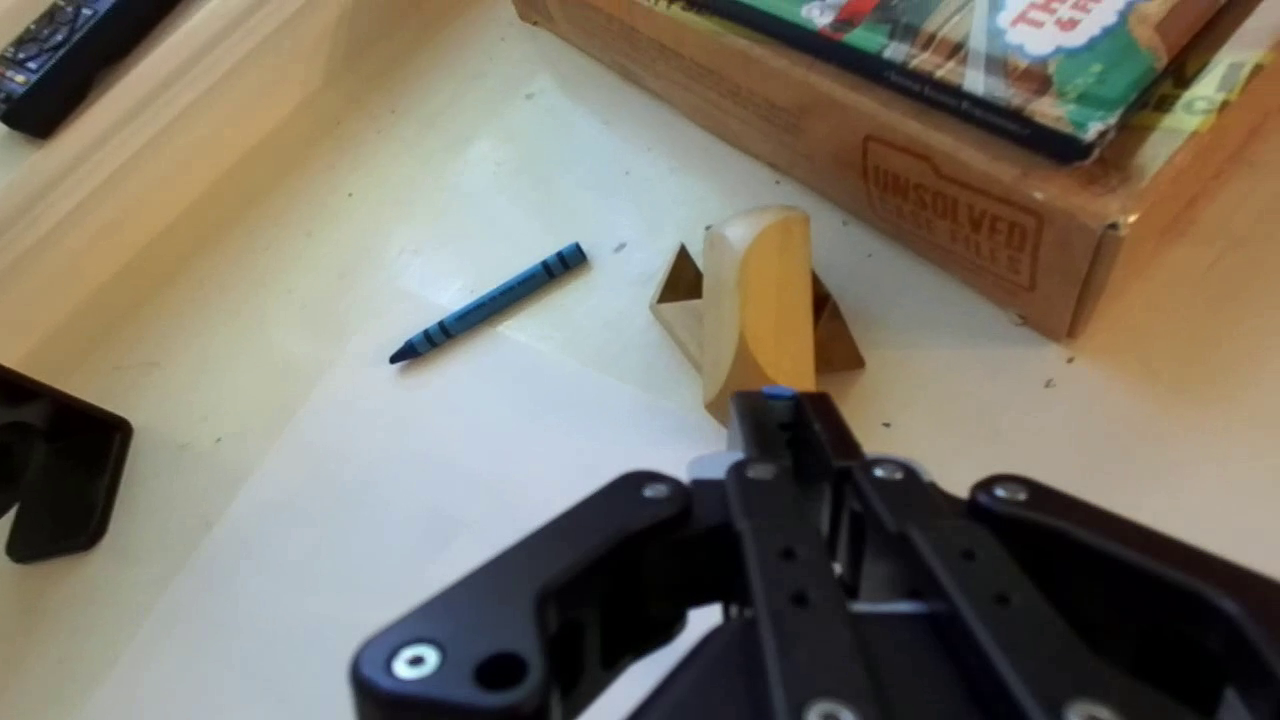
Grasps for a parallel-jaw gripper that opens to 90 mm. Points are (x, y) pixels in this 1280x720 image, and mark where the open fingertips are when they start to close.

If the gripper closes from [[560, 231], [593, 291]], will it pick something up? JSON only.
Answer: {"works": false, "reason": "slips"}

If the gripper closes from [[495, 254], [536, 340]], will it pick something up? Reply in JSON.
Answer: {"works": true}

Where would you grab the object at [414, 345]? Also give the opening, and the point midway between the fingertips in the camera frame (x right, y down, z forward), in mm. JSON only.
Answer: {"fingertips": [[480, 284], [502, 337]], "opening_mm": 29, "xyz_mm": [-59, -20, 281]}

